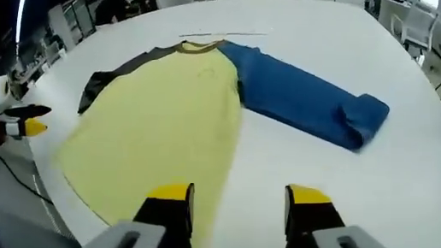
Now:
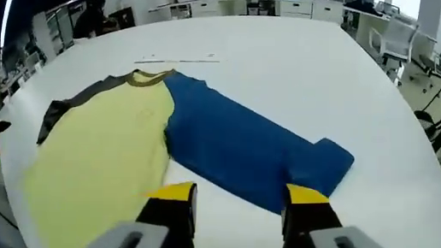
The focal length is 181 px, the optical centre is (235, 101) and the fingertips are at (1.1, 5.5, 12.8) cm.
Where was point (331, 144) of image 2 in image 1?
[371, 98]
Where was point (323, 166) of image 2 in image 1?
[367, 113]
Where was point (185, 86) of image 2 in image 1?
[240, 52]
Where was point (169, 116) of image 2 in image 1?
[236, 73]
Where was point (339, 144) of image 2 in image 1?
[377, 98]
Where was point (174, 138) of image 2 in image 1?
[246, 89]
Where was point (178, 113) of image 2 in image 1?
[244, 70]
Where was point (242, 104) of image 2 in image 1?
[296, 67]
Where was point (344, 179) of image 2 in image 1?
[383, 126]
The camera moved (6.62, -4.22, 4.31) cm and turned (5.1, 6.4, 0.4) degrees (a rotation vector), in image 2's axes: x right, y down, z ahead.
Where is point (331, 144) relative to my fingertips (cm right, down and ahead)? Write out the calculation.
Same point in image 1: (371, 98)
Lens distortion: too large to triangulate
Depth: about 20.6 cm
Right of the camera: about 12.4 cm
Down from the camera: about 5.6 cm
Offset = (right, down, depth) - fingertips = (12.4, 5.6, 20.6) - (1.1, 5.5, 12.8) = (11.3, 0.1, 7.8) cm
Between the fingers? no
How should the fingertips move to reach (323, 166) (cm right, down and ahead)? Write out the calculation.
Same point in image 1: (367, 113)
Lens distortion: too large to triangulate
Depth: about 18.2 cm
Right of the camera: about 10.2 cm
Down from the camera: about 7.5 cm
Offset = (right, down, depth) - fingertips = (10.2, 7.5, 18.2) - (1.1, 5.5, 12.8) = (9.1, 2.0, 5.4) cm
Between the fingers? no
